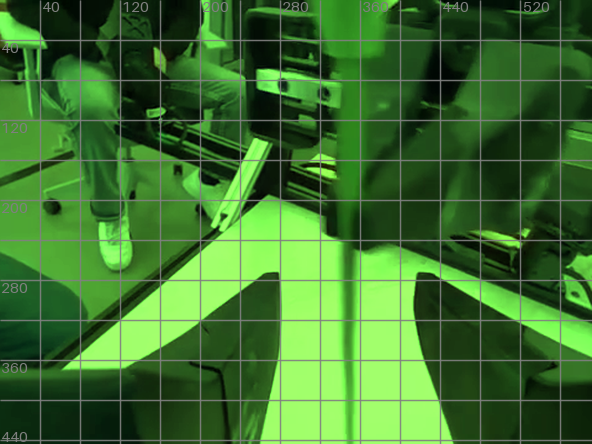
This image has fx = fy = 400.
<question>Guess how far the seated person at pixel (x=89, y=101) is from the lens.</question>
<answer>Roughly 123.5 cm.</answer>
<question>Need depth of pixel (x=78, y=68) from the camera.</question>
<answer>Its depth is about 127.5 cm.</answer>
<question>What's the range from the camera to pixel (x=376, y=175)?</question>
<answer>The depth is 10.1 cm.</answer>
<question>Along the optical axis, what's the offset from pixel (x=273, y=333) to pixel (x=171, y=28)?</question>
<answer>My estimate is 136.0 cm.</answer>
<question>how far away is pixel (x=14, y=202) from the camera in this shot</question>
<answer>171.9 cm.</answer>
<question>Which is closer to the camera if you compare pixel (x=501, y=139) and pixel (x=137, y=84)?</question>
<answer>That's pixel (x=501, y=139).</answer>
